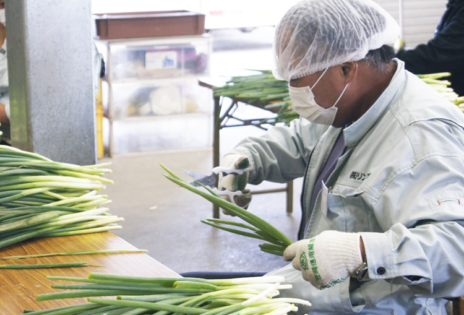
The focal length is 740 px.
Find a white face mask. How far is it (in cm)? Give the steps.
Location: (310, 104)
Edges: (288, 90), (335, 118)
Size in the image = √((335 - 288)² + (118 - 90)²) = 55 px
True size ≈ 12.5 cm
Distance from the camera = focal length × true size / size in the image = 740 × 12.5 / 55 = 168.2 cm
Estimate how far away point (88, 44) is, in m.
1.749
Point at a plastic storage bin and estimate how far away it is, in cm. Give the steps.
Location: (158, 93)
Edges: (156, 150), (161, 38)
Size in the image = √((161 - 156)² + (150 - 38)²) = 112 px
True size ≈ 67.1 cm
Distance from the camera = focal length × true size / size in the image = 740 × 67.1 / 112 = 443.3 cm
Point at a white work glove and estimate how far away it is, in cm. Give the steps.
Location: (326, 257)
Edges: (284, 260), (360, 253)
Size in the image = √((360 - 284)² + (260 - 253)²) = 76 px
True size ≈ 14.4 cm
Distance from the camera = focal length × true size / size in the image = 740 × 14.4 / 76 = 140.2 cm
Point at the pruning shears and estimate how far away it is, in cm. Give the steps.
Location: (212, 179)
Edges: (180, 170), (251, 169)
Size in the image = √((251 - 180)² + (170 - 169)²) = 71 px
True size ≈ 17.6 cm
Distance from the camera = focal length × true size / size in the image = 740 × 17.6 / 71 = 183.4 cm
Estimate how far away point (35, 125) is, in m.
1.722
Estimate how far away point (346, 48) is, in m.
1.580
